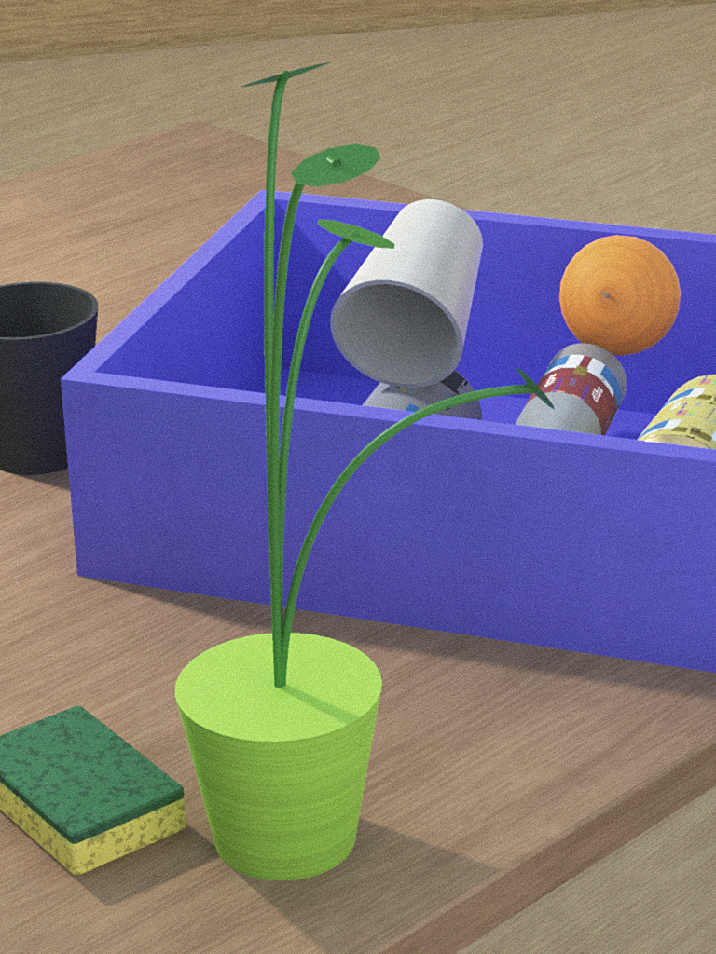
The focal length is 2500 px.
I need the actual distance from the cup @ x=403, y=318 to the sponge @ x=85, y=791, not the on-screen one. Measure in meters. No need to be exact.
Around 0.4 m, point to point.

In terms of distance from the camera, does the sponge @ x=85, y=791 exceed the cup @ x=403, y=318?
nope

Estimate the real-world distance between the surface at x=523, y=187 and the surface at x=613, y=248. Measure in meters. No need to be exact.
They're about 2.5 m apart.

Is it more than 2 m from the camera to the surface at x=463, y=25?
yep

